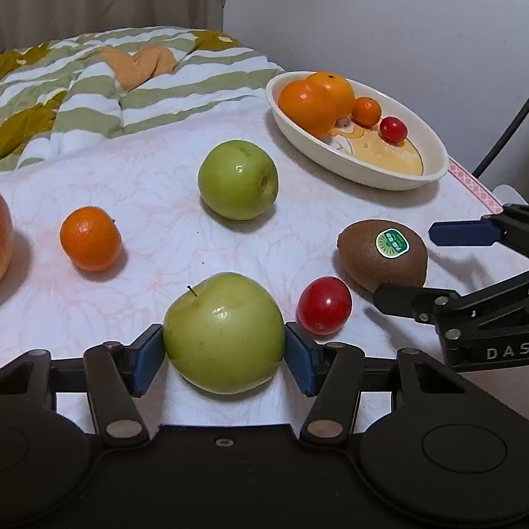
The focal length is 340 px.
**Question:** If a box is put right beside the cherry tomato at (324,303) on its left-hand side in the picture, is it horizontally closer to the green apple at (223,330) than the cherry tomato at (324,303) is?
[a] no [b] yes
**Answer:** b

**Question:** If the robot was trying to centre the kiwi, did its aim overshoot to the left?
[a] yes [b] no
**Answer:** a

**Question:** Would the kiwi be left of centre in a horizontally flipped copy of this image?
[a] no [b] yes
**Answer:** b

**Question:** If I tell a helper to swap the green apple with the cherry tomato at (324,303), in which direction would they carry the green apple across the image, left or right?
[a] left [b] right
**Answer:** b

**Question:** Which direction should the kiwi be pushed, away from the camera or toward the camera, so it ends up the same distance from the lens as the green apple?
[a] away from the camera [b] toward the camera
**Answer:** b

